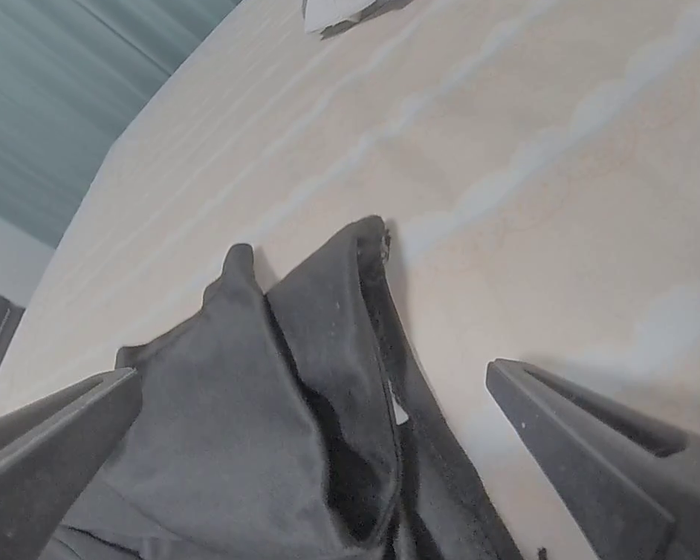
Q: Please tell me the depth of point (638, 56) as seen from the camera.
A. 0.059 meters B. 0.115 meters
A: B
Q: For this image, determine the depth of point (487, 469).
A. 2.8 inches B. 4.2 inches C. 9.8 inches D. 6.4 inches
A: B
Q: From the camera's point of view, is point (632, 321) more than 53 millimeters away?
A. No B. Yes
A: B
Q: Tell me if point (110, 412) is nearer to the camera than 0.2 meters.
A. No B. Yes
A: B
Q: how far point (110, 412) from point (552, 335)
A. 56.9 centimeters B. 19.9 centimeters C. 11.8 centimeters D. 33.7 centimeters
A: C
